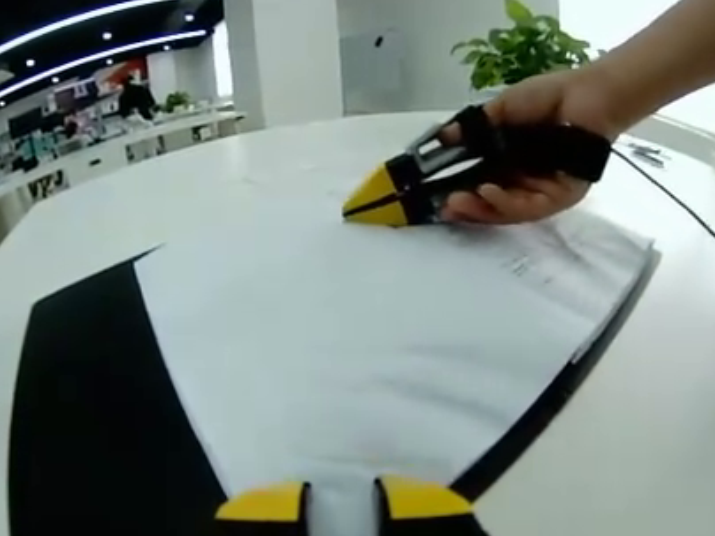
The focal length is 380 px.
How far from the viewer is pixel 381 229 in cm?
28.7

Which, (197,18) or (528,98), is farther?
(197,18)

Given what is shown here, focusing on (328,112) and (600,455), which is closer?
(600,455)

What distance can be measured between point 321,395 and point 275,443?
0.030 metres

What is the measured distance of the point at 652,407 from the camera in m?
0.130

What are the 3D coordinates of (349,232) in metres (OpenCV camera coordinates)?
(-0.006, -0.028, 0.289)

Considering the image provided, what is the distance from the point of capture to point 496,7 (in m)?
2.142

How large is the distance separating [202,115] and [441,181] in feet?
9.404

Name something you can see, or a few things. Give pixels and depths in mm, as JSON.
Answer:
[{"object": "blank page", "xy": [340, 328], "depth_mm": 190}]

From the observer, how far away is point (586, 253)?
0.241m

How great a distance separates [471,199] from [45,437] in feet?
0.981

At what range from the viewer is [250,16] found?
2.266 metres

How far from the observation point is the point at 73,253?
1.095 feet

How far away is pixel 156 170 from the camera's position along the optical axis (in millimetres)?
682

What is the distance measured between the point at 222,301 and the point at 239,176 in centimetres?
35.4

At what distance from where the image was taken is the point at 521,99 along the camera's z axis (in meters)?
0.227

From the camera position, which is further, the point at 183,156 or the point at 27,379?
the point at 183,156

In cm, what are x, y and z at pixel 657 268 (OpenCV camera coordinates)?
(26.1, -0.9, 24.7)
